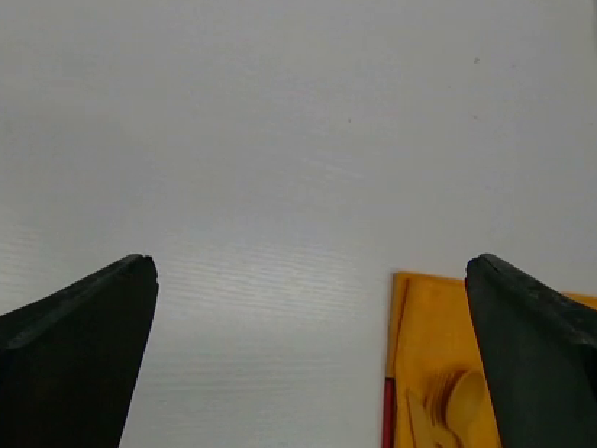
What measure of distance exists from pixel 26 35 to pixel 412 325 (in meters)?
0.282

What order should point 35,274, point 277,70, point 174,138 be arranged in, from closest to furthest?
1. point 35,274
2. point 174,138
3. point 277,70

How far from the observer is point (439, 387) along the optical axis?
378 millimetres

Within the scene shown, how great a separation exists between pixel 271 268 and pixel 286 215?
0.035 meters

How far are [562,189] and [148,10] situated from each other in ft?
1.204

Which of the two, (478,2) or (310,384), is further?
(478,2)

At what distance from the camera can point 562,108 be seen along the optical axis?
19.67 inches

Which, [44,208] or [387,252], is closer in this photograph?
[44,208]

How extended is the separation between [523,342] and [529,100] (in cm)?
42.6

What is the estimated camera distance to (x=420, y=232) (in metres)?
0.400

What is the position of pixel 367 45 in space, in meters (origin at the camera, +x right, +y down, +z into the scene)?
(0.050, -0.128, 0.401)

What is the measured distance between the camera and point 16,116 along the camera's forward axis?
288 millimetres

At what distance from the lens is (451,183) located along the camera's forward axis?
421 mm

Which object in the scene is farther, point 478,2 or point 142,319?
point 478,2

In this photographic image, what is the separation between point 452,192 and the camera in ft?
1.378

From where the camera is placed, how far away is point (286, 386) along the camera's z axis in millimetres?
337

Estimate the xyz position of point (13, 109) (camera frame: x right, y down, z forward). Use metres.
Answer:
(-0.142, -0.057, 0.288)

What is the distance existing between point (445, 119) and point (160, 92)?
0.714 feet

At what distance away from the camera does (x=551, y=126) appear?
1.600 ft

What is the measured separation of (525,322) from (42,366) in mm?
84

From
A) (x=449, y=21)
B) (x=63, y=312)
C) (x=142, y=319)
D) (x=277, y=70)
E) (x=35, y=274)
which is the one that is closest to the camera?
(x=63, y=312)

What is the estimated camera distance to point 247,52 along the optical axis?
35.4 centimetres

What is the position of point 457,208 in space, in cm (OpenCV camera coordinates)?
(12.0, -1.2, 42.0)
